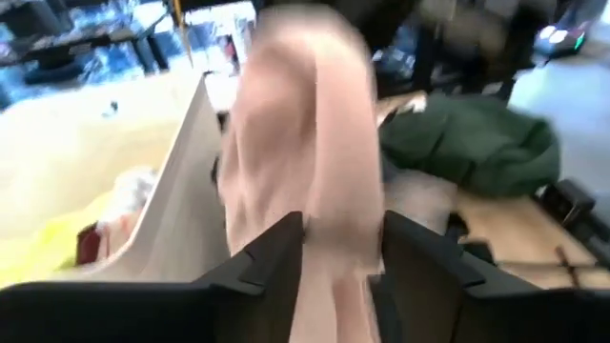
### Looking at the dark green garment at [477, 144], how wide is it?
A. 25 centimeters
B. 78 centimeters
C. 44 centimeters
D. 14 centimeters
D

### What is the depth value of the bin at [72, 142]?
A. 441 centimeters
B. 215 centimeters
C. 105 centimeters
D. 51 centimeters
D

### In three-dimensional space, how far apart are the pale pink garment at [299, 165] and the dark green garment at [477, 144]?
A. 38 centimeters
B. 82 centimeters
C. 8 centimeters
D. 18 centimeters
A

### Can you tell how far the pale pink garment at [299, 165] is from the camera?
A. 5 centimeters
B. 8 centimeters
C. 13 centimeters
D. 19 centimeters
C

